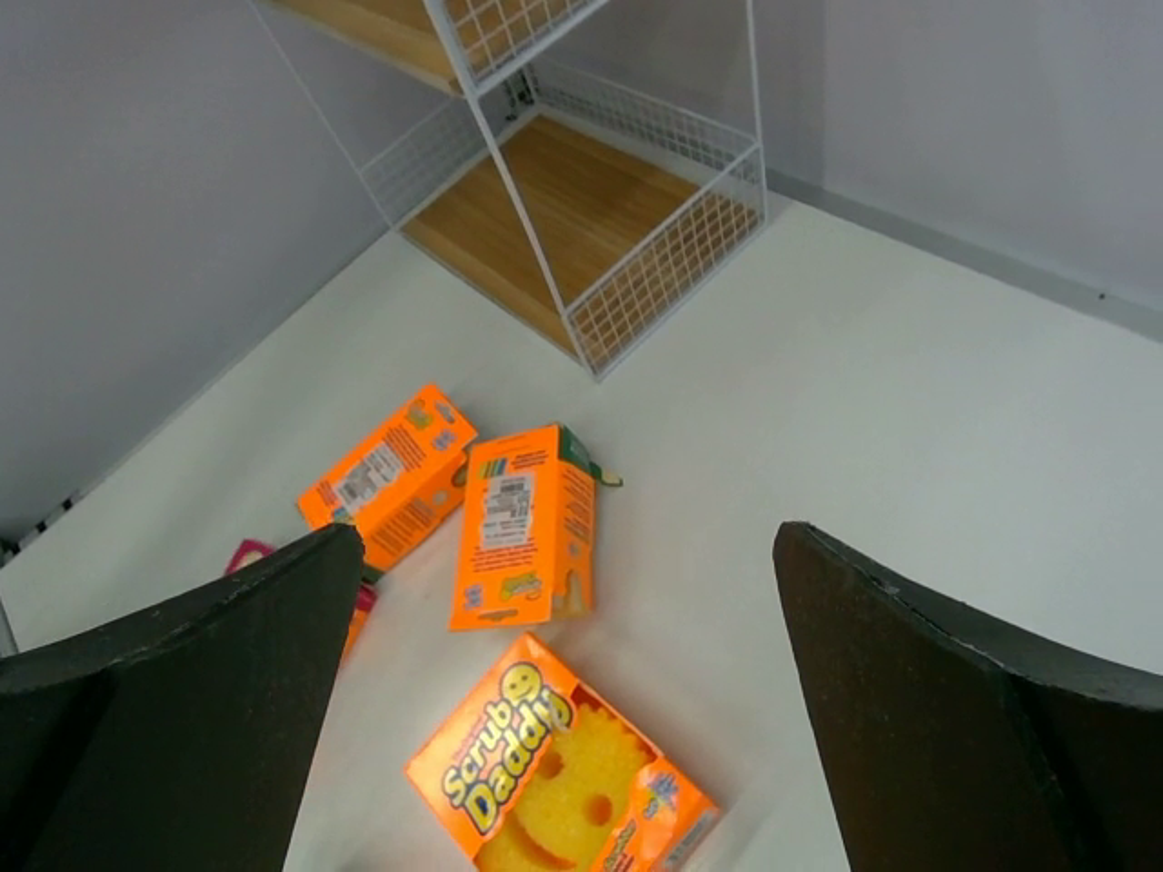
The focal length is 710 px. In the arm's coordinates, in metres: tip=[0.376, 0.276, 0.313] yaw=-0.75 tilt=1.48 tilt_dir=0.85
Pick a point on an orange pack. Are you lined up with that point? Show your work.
Orange pack: at (538, 776)
Spot straight below the gripper: (712, 776)
Error right in the picture: about -0.086 m
Error up in the picture: about -0.003 m
Picture right, in the arm's axes = (cos(yaw), sin(yaw)) = (cos(-0.75), sin(-0.75)) = (0.732, -0.682)
Picture up, in the arm's axes = (-sin(yaw), cos(yaw)) = (0.682, 0.732)
Move = error right * picture right + error up * picture up = -0.086 * (0.732, -0.682) + (-0.003) * (0.682, 0.732) = (-0.065, 0.056) m
Target = tip + move = (0.376, 0.276) + (-0.065, 0.056) = (0.311, 0.332) m
Length of the move = sqrt((-0.065)^2 + 0.056^2) = 0.086 m
Lined up (within 0.02 m)? 0.086 >= 0.02, so no
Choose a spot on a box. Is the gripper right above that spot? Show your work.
Box: at (531, 495)
Spot straight below the gripper: (712, 776)
Error right in the picture: about -0.089 m
Error up in the picture: about 0.156 m
Picture right, in the arm's axes = (cos(yaw), sin(yaw)) = (cos(-0.75), sin(-0.75)) = (0.732, -0.682)
Picture up, in the arm's axes = (-sin(yaw), cos(yaw)) = (0.682, 0.732)
Move = error right * picture right + error up * picture up = -0.089 * (0.732, -0.682) + 0.156 * (0.682, 0.732) = (0.041, 0.175) m
Target = tip + move = (0.376, 0.276) + (0.041, 0.175) = (0.417, 0.451) m
Length of the move = sqrt(0.041^2 + 0.175^2) = 0.180 m
Lined up (within 0.02 m)? 0.180 >= 0.02, so no
